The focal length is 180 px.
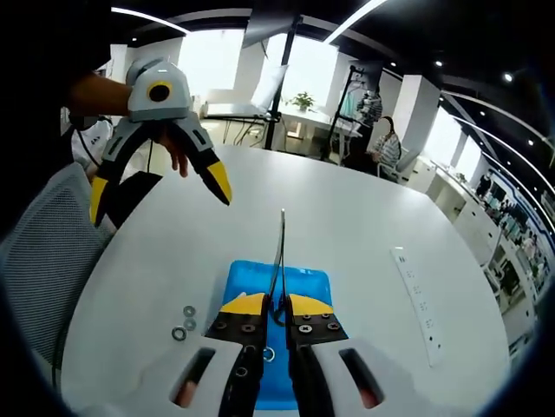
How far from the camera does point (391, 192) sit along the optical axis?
25.32 inches

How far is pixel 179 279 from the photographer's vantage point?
22.0cm

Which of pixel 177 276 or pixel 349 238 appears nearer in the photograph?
pixel 177 276

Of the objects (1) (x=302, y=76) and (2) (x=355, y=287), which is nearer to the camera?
(2) (x=355, y=287)

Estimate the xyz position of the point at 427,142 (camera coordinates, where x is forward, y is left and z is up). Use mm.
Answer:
(3020, -3522, 1636)

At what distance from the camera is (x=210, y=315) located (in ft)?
0.631

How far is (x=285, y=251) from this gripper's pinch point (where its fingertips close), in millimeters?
183

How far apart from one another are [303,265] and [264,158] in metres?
0.430

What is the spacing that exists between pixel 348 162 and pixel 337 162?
0.174m

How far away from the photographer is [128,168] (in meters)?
0.693

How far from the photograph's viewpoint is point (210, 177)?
0.185m

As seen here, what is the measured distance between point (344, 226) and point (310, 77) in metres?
3.885

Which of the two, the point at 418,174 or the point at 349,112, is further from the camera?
the point at 418,174

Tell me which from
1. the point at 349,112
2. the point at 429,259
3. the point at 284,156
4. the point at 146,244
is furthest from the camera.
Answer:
the point at 349,112

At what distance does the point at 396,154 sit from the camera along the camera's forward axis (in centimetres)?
167.5

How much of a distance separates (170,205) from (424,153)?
15.769ft

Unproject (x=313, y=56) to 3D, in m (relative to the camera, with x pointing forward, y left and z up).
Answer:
(2.742, -0.727, 3.259)

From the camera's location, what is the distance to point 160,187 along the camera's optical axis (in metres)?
0.372

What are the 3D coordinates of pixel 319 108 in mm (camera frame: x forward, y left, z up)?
(3399, -873, 2222)

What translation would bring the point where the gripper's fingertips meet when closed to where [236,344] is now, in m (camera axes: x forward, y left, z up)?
(-0.072, 0.020, 0.013)

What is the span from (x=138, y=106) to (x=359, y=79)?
1.909 meters

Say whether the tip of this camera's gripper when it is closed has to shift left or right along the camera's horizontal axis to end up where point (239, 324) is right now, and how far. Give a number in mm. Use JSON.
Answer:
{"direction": "left", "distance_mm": 22}

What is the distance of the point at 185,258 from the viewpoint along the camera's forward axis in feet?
0.819

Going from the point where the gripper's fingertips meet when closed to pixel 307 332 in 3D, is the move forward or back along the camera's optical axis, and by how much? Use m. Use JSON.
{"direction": "back", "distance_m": 0.058}

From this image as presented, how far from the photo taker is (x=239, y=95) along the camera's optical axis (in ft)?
10.947

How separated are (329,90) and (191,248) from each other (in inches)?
161.48

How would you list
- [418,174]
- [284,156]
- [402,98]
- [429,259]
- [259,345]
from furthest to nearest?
[402,98]
[418,174]
[284,156]
[429,259]
[259,345]
